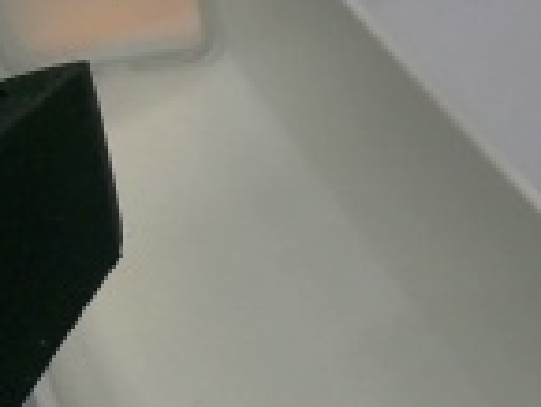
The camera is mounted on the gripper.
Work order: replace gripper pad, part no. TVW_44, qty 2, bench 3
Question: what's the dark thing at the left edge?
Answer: a black gripper finger, most likely

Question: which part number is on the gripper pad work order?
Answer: The part number is TVW_44.

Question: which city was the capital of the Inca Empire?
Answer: Cusco was the capital of the Inca Empire.

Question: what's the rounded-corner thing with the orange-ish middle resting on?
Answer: It's resting on a pale grey-white surface.

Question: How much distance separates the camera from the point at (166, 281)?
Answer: 10.4 in

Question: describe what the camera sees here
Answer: A blurry close-up of a pale grey-white bin or tray interior, with a dark angular block at the left and a rounded, orange-centred item at the top left.

